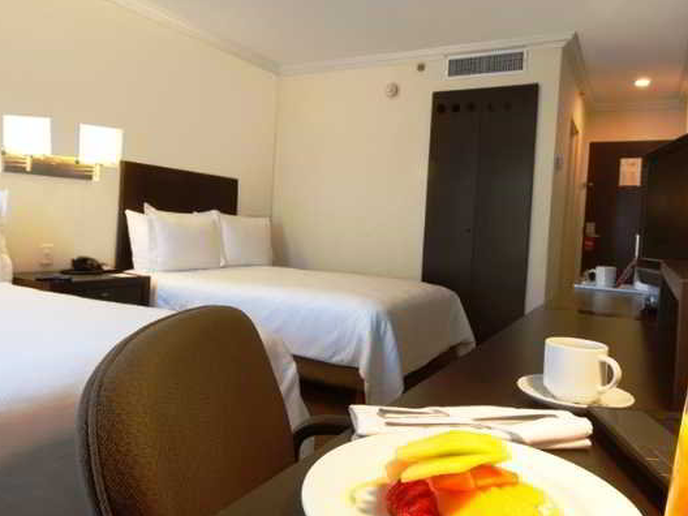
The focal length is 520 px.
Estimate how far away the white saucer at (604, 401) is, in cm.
72.7
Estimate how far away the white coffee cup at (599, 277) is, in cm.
212.0
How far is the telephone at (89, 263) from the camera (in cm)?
332.4
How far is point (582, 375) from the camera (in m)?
0.660
